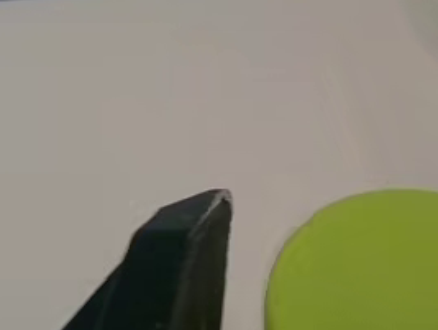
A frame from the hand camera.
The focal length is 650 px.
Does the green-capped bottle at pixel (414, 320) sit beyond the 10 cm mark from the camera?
No.

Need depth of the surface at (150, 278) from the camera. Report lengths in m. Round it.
About 0.08 m.

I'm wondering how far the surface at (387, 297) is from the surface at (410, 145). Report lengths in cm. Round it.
About 26 cm.

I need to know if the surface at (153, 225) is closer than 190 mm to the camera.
Yes.

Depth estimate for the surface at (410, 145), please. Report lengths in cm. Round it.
About 31 cm.

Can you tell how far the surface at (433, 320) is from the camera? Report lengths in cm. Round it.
About 6 cm.

